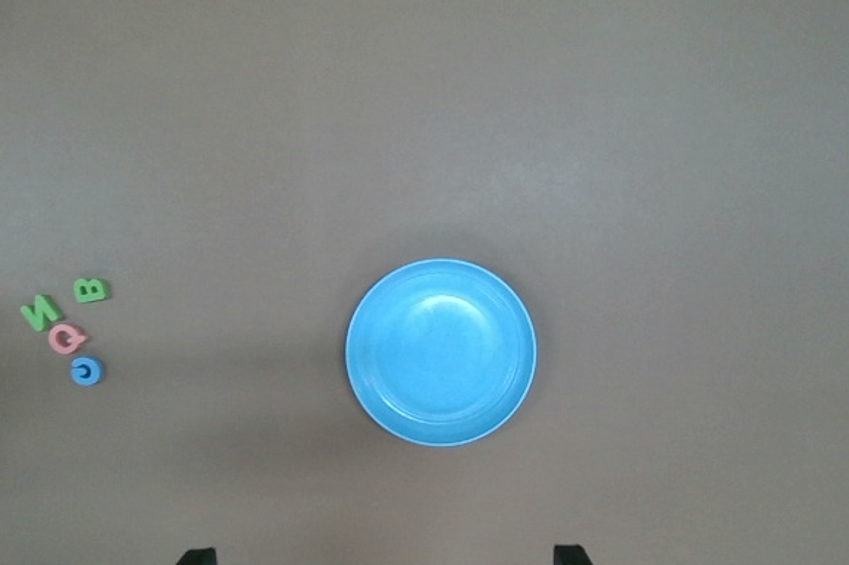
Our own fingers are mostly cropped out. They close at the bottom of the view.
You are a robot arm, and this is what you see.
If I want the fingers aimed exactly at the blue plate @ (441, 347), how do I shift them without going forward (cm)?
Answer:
right 3.4, then up 1.1
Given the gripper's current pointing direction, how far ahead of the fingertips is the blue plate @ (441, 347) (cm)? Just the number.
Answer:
44.8
